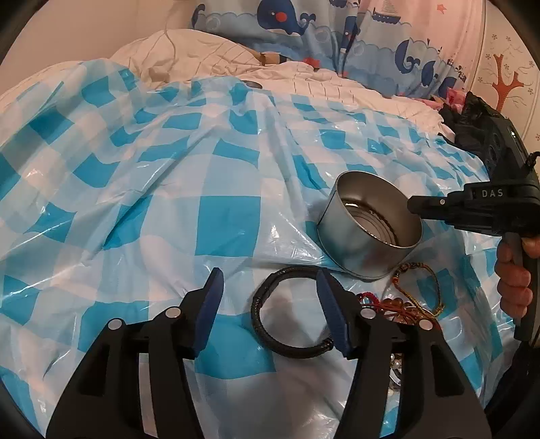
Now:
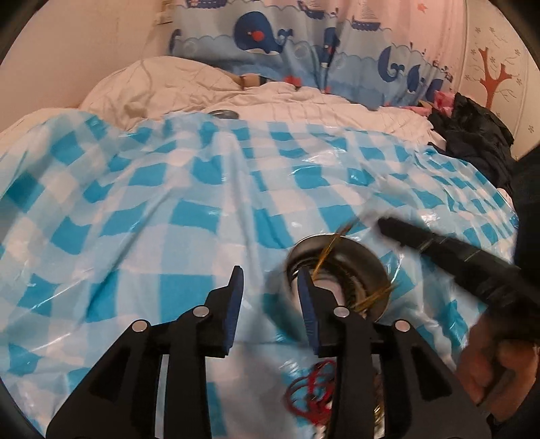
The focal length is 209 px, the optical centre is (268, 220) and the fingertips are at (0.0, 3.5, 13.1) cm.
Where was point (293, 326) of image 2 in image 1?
[336, 252]
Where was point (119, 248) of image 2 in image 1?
[157, 173]
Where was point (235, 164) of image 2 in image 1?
[270, 117]
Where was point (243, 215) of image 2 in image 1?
[282, 157]
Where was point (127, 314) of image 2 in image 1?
[155, 236]
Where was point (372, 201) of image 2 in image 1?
[391, 166]
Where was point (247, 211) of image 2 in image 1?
[286, 153]
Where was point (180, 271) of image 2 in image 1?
[224, 194]
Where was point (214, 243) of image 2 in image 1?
[257, 174]
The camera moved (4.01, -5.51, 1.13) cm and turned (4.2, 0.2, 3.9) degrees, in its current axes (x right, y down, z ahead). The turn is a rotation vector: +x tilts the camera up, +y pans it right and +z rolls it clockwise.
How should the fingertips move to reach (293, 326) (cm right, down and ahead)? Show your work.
Match in image 1: (336, 252)
Lens distortion: too large to triangulate
Depth: about 15.5 cm
Right of the camera: about 2.1 cm
Down from the camera: about 8.7 cm
From the fingertips = (right, down, depth) - fingertips = (2.1, 8.7, 15.5) - (0.0, 3.5, 13.1) = (2.1, 5.2, 2.4) cm
Between the fingers? no
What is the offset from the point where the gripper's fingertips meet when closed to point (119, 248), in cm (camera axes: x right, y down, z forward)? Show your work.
Match in image 1: (157, 173)
Lens distortion: too large to triangulate
Depth: about 17.3 cm
Right of the camera: about -15.3 cm
Down from the camera: about 2.8 cm
From the fingertips = (right, down, depth) - fingertips = (-15.3, 2.8, 17.3) - (0.0, 3.5, 13.1) = (-15.3, -0.7, 4.2) cm
Between the fingers? no
